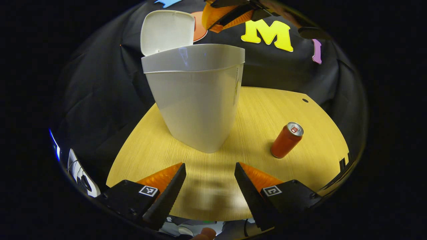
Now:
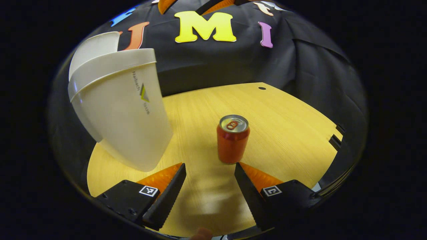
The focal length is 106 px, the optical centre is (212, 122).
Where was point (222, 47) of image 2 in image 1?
[280, 54]
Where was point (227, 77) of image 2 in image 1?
[278, 82]
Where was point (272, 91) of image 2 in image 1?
[312, 105]
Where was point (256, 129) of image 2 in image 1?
hidden
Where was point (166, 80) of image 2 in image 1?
hidden
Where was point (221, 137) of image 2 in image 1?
[284, 136]
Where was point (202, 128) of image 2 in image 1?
[258, 124]
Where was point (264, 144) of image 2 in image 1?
[300, 148]
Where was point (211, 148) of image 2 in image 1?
[265, 142]
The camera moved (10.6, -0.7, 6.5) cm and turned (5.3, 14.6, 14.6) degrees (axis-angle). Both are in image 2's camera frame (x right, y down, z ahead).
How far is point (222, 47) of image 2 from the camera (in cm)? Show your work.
In image 1: (280, 54)
Lens distortion: too large to triangulate
Depth ≈ 44.6 cm
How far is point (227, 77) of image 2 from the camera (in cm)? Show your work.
In image 1: (278, 82)
Lens distortion: too large to triangulate
Depth ≈ 60.3 cm
